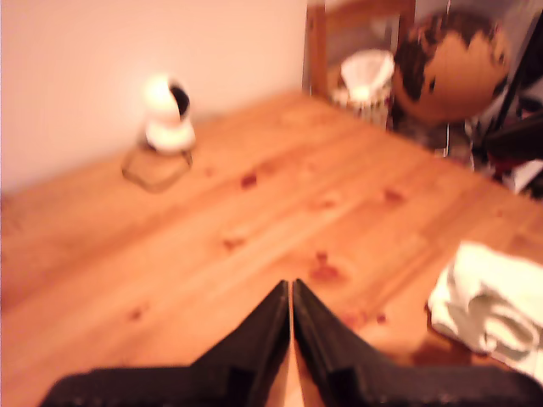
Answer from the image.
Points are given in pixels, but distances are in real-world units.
The distance separating the spot at (x=16, y=279) and the spot at (x=85, y=131) is roughly twenty-eight centimetres.
Relative to the camera, the spot at (x=85, y=131) sits at a depth of sixty-five centimetres.
The estimated depth of the towel @ (x=491, y=305) from the camera is thirty-six centimetres.
Relative to the camera, the spot at (x=69, y=168) sits at a depth of sixty-six centimetres.
Looking through the camera, the spot at (x=16, y=279) is about forty-eight centimetres away.
In camera coordinates, the spot at (x=217, y=170) has a depth of sixty-six centimetres.
